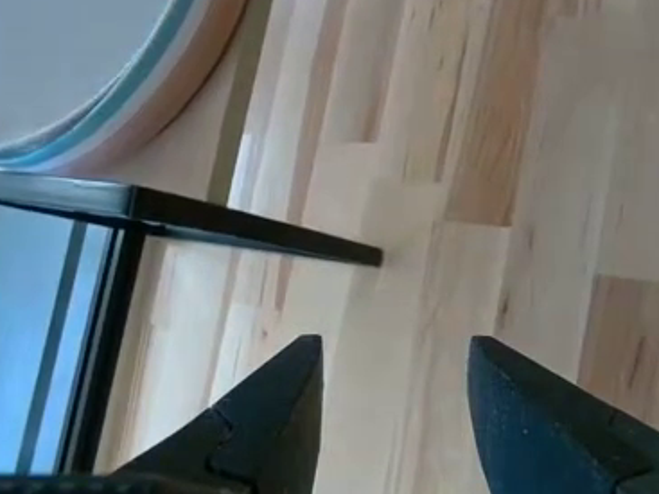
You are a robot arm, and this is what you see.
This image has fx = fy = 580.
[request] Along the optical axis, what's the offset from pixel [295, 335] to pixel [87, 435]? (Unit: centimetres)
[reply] Pixel [87, 435] sits 6.6 centimeters further back.
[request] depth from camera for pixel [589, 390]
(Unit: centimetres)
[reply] 27.0 centimeters, roughly.
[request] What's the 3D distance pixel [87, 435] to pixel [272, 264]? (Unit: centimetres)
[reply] Around 19.5 centimeters.
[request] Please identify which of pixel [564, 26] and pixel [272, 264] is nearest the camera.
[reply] Pretty sure it's pixel [564, 26].
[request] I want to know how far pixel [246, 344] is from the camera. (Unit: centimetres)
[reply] Its depth is about 38.1 centimeters.
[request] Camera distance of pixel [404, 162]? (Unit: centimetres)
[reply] The camera is 34.7 centimeters from pixel [404, 162].
